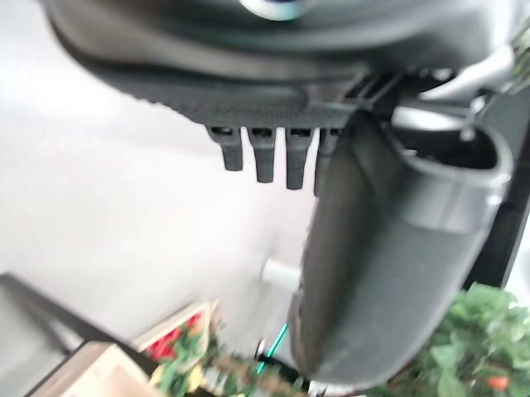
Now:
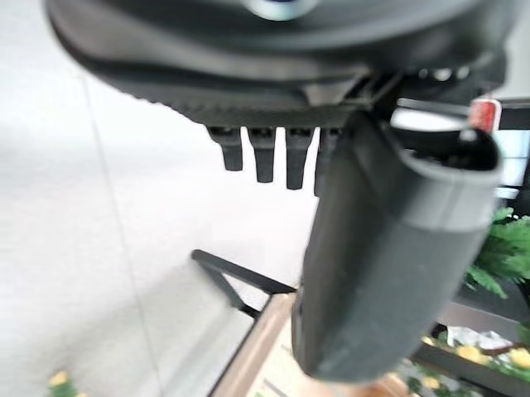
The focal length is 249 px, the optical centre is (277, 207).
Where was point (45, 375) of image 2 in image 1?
out of view
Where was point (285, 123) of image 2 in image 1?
on the gripper
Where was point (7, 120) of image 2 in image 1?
out of view
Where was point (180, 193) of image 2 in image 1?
out of view
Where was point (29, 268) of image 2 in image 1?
out of view
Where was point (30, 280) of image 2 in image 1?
out of view
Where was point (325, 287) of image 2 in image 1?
on the gripper
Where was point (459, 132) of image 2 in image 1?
on the gripper
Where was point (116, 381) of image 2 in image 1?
out of view
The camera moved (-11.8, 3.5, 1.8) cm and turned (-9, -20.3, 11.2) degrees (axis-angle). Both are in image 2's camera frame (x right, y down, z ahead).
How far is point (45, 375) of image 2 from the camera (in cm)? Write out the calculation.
In image 1: out of view, so can't triangulate
Depth ≈ 48.1 cm
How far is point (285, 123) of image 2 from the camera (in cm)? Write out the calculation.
In image 1: it moves with the camera, so can't triangulate
Depth ≈ 8.5 cm
